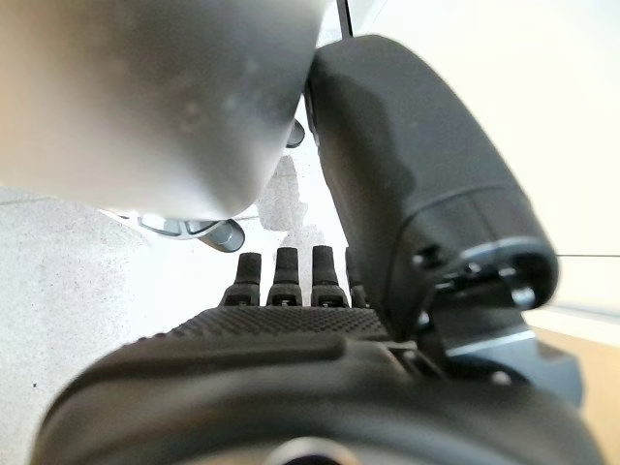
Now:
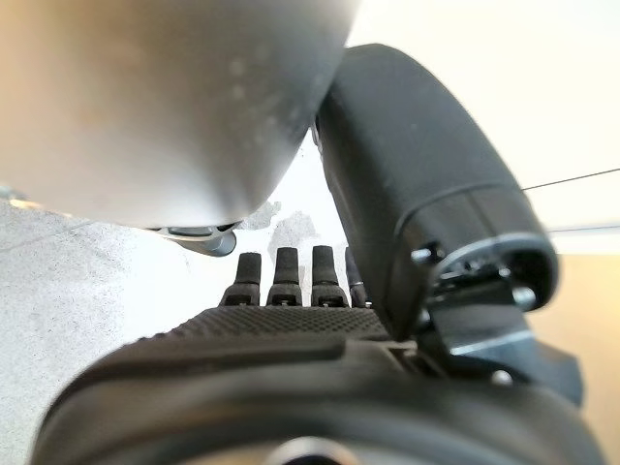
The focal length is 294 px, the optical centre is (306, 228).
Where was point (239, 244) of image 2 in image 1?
[246, 242]
